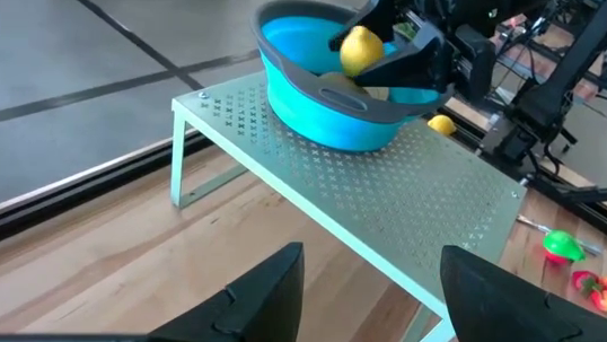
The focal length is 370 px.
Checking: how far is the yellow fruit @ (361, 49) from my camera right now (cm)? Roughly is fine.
Around 33cm.
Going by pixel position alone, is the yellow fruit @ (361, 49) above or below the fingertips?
The yellow fruit @ (361, 49) appears above the fingertips in the picture.
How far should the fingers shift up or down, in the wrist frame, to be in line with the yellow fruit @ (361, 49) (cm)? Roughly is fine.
I'd say 7cm up.
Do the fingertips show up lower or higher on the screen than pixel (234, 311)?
In the photo, the fingertips appear higher than pixel (234, 311).
